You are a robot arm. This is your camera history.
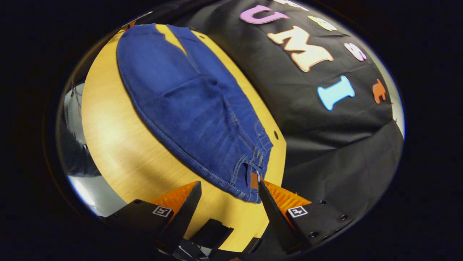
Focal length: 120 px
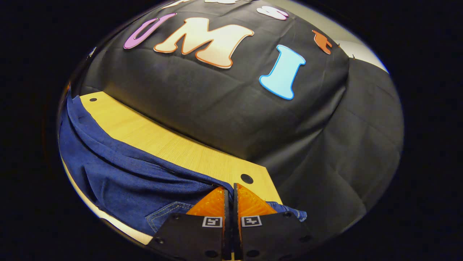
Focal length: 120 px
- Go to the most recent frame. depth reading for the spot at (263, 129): 0.50 meters
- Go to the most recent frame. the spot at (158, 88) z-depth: 0.36 meters
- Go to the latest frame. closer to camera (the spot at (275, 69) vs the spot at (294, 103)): the spot at (275, 69)
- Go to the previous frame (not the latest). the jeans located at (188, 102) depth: 0.21 meters
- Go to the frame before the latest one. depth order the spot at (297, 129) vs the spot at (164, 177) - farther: the spot at (297, 129)
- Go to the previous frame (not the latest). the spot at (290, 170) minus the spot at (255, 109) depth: 0.36 meters
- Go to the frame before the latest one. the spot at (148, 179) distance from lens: 0.11 meters
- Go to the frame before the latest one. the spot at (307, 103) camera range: 0.58 meters
